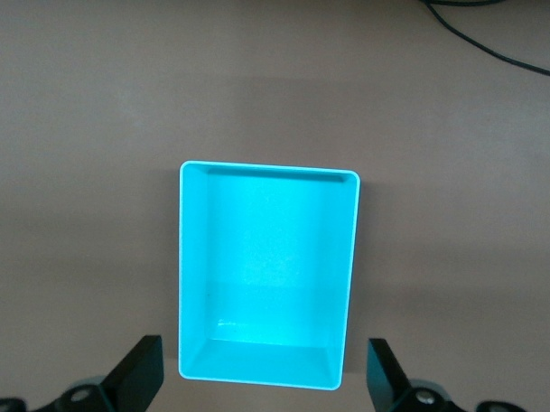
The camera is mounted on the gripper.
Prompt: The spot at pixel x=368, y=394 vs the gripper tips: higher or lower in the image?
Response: lower

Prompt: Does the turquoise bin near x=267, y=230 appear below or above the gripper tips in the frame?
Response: above

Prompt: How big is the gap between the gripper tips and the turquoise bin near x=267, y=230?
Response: about 41.1 centimetres

